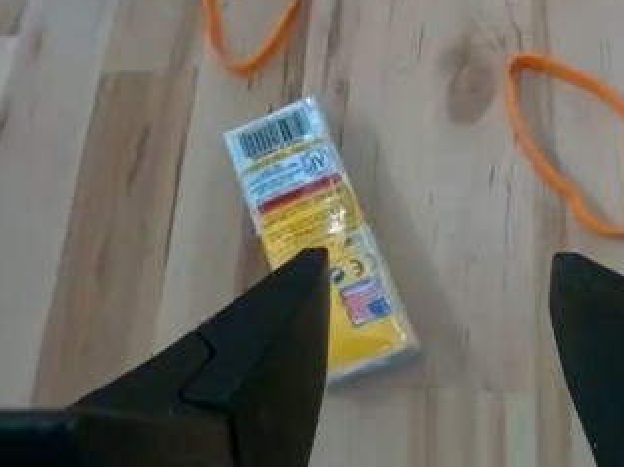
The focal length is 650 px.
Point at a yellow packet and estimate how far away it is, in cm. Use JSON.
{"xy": [293, 179], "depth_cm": 22.4}
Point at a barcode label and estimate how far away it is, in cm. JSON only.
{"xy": [281, 132], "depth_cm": 23.1}
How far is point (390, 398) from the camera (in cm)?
21.0
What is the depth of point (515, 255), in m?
0.219
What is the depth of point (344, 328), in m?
0.206
